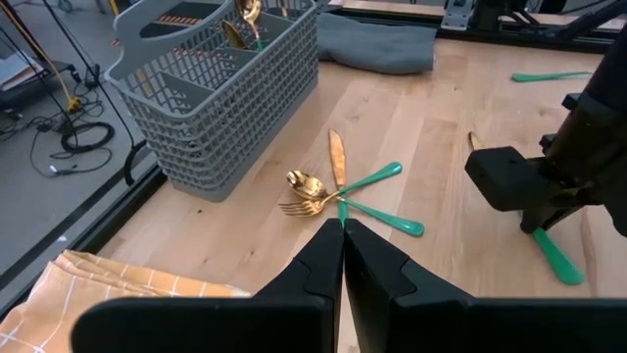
In the left-right direction, the slim green handle at pixel 569,274 is displaced from the claw by 23.3 centimeters right.
To line the gripper up with the basket at pixel 231,96, it needs to move 10.8 centimeters left.
The cloth at pixel 83,279 lies to the gripper's left.
